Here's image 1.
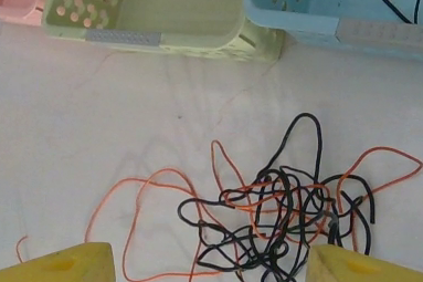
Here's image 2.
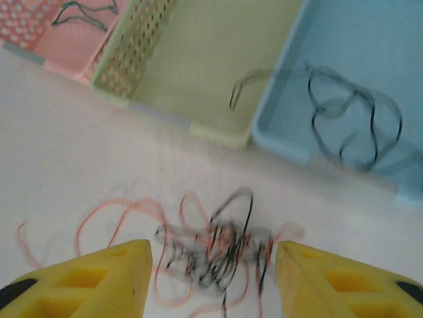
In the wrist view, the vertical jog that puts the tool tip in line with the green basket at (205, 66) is 0.9in up.
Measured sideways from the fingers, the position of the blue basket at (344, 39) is 6.9in right.
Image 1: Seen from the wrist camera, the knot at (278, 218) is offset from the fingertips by 2.0in right.
